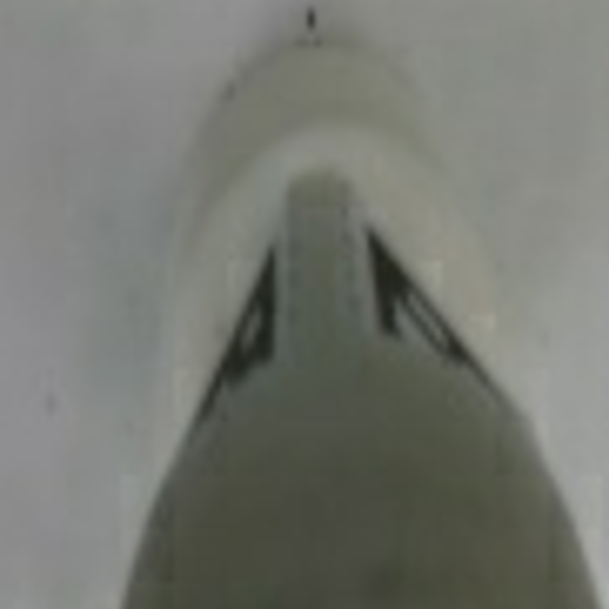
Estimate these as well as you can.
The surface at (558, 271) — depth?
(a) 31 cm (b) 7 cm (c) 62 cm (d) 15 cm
d
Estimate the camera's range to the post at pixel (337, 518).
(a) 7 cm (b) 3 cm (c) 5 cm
a
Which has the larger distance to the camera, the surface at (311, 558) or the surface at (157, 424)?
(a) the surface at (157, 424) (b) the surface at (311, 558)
a
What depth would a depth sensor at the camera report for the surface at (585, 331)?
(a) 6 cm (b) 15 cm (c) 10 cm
b
